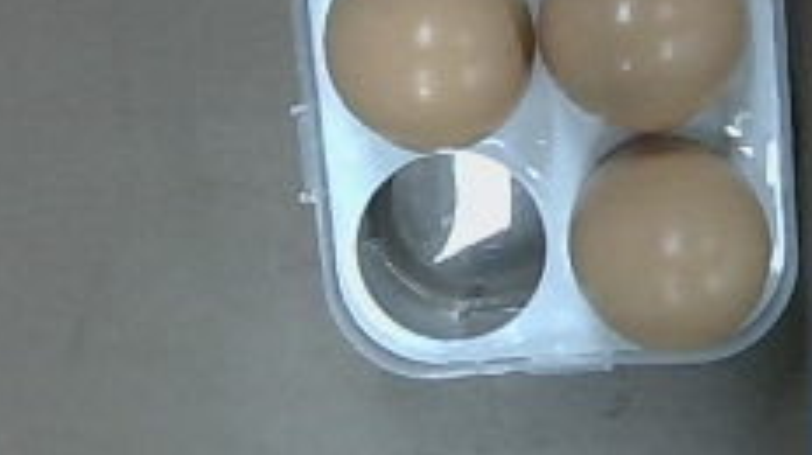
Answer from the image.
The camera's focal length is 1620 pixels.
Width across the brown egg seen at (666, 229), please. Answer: around 4.0 centimetres
